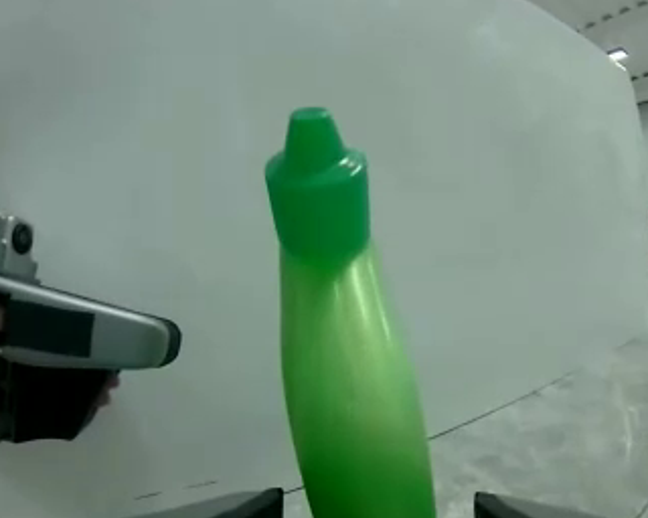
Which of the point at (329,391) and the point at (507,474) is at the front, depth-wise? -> point at (329,391)
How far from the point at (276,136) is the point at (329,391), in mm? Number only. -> 223
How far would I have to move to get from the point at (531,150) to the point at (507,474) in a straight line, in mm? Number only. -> 368
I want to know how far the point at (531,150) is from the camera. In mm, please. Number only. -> 332
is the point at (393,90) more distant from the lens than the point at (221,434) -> Yes
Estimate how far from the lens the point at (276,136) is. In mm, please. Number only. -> 253
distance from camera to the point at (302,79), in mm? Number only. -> 261
